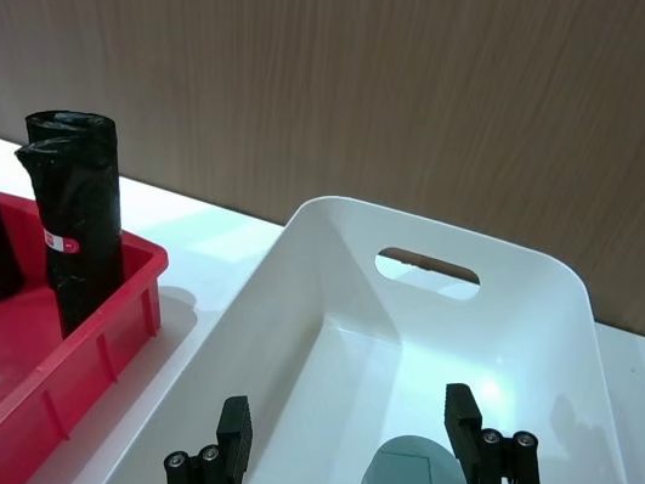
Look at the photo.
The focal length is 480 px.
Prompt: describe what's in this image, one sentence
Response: Two black gripper fingers are over a white plastic bin with a rounded grey-blue object in it, next to a red bin holding a black rolled-up item, all on a white surface against a wood-grain panel.

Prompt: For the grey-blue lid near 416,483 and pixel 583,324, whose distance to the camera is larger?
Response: Pixel 583,324.

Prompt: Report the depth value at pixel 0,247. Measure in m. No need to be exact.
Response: 0.36 meters.

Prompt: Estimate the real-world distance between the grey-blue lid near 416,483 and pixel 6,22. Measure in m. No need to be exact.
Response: 0.55 meters.

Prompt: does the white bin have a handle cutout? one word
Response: Yes

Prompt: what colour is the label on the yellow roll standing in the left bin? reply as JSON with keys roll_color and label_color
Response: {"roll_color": "black, not yellow", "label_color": "red and white"}

